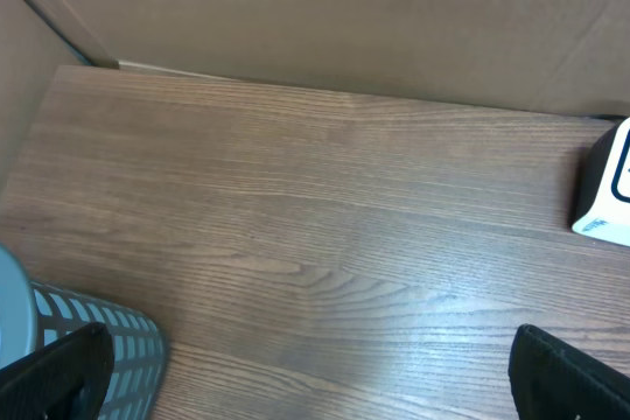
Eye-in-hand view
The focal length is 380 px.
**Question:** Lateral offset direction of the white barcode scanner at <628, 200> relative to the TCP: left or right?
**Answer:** Right.

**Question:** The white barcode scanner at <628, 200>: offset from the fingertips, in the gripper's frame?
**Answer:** 33.2 cm to the right, 8.8 cm down, 28.4 cm forward.

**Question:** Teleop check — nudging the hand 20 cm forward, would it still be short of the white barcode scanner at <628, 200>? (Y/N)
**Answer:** Y.

